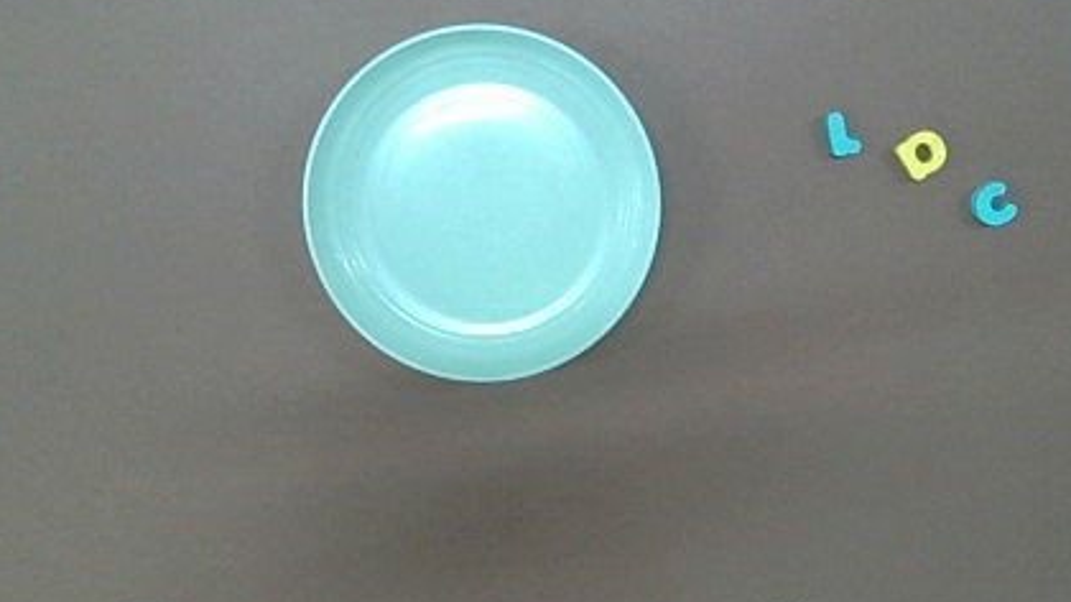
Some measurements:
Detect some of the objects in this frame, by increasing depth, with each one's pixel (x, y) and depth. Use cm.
mint green plate: [483, 202], 56.3 cm
yellow letter: [921, 154], 56.7 cm
light blue letter c: [985, 202], 56.7 cm

